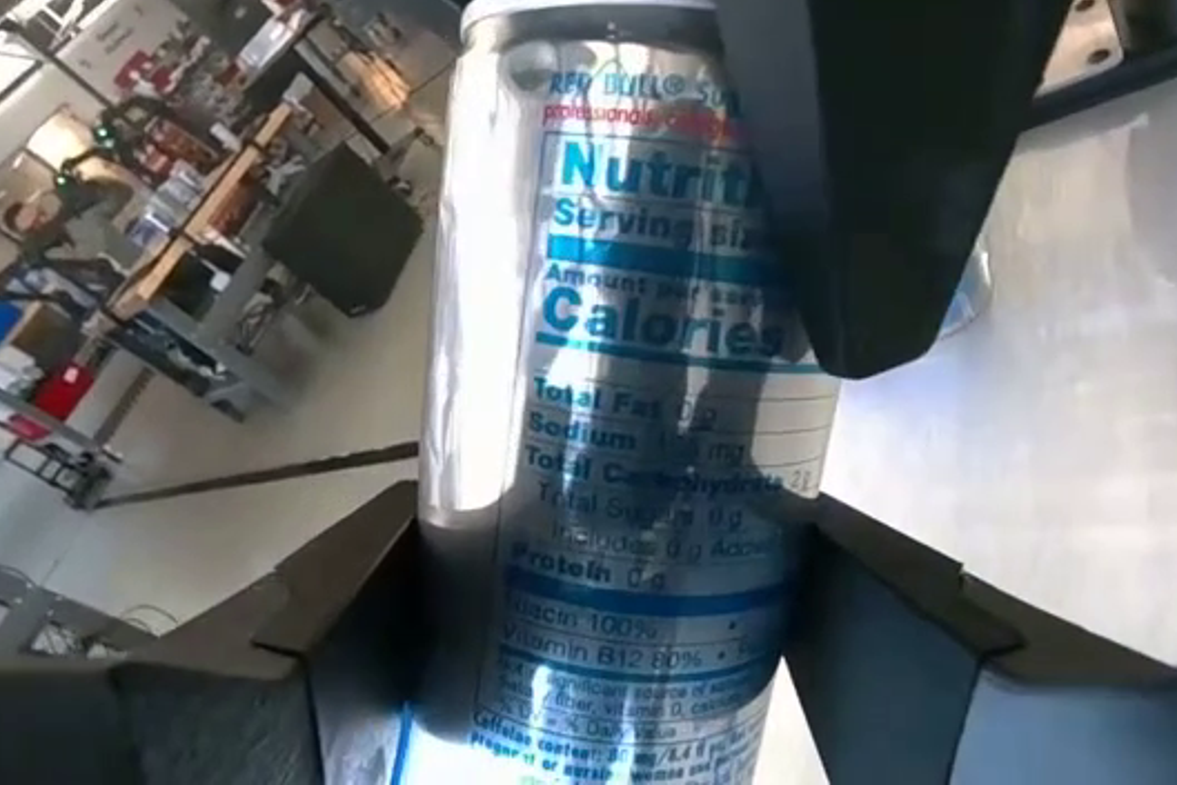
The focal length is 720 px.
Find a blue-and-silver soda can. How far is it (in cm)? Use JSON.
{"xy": [630, 408], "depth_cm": 7.0}
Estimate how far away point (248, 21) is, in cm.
387.7
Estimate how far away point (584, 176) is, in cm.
6.8
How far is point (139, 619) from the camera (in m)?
3.311
